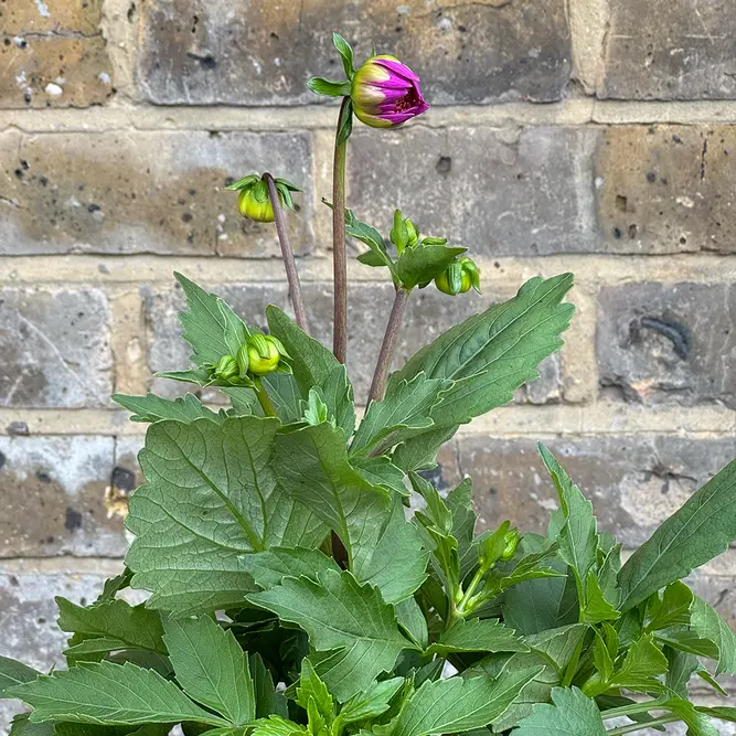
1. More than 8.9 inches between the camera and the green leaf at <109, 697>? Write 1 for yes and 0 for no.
1
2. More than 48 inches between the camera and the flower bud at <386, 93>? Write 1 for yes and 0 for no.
0
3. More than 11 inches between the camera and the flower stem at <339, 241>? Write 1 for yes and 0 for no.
1
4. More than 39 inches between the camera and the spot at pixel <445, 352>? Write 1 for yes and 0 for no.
0
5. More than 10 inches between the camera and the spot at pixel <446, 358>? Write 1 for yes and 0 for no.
1
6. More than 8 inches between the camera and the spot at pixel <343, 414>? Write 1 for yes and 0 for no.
1
